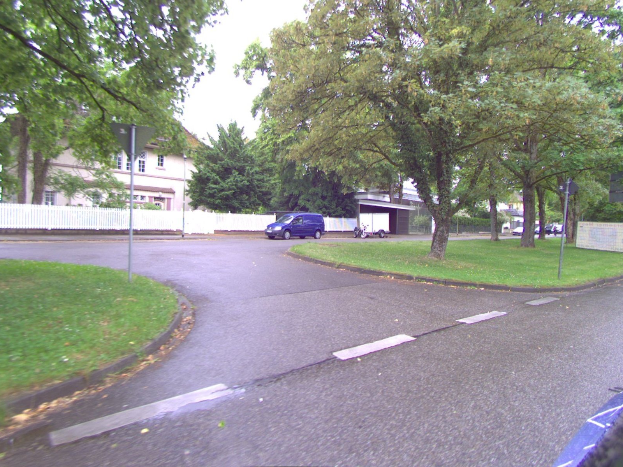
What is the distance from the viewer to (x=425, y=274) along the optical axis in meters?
10.8

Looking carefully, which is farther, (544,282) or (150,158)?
(150,158)

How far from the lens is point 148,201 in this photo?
30.6 m

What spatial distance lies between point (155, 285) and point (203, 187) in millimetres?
22394

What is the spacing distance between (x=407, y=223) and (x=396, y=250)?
2946 cm

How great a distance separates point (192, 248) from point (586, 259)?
17522 mm

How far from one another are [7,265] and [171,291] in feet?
14.5

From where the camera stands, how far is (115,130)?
23.8 feet

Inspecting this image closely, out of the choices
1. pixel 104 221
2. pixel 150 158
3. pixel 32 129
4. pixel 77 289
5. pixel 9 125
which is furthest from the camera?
pixel 150 158

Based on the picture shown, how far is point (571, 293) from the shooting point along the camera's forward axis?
997 centimetres

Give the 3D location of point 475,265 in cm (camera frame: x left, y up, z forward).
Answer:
(-562, -107, 1365)

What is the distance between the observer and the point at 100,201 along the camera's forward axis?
2419cm

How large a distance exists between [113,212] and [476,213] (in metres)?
63.8

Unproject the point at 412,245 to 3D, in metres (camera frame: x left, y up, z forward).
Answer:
(-5.24, -0.59, 20.56)

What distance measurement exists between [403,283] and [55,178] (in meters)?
21.4

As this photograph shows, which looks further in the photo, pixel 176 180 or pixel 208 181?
pixel 176 180

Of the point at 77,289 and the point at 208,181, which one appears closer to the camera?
the point at 77,289

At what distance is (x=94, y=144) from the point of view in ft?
28.2

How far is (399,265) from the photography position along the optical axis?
39.6 ft

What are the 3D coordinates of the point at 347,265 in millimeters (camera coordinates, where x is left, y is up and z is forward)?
(-1094, -959, 12153)

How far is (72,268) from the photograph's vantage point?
8.34 meters

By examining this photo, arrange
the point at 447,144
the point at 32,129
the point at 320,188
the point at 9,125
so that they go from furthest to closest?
the point at 320,188, the point at 447,144, the point at 9,125, the point at 32,129

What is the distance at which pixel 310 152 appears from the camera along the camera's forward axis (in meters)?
17.8
